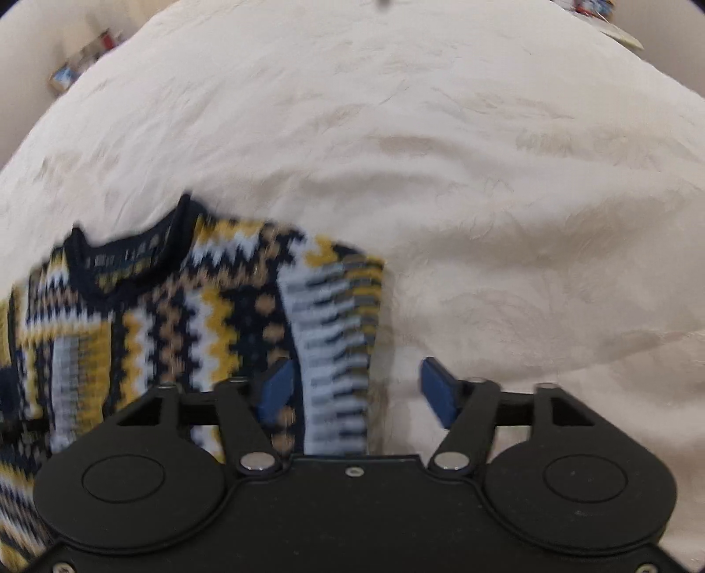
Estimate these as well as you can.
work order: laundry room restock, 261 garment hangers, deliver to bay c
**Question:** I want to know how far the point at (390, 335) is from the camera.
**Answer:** 0.147 m

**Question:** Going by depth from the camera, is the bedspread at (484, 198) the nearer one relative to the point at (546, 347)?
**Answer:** No

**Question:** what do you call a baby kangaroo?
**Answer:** a joey

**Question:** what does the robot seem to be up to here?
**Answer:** it looks like it's about to handle or fold a piece of clothing, though it's hard to be certain.

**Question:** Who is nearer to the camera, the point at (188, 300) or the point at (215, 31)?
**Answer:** The point at (188, 300)

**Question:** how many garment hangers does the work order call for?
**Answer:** 261 hangers

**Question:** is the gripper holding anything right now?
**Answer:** no, nothing visible between its jaws

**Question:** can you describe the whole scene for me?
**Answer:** a black gripper with blue pads is open over a bed-like surface with a wrinkled cream cover. a patterned knit top in navy, yellow, white and brown is laid out on the left. some blurry items sit in the top corners of the background.

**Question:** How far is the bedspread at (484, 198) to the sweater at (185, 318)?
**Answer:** 0.180 m

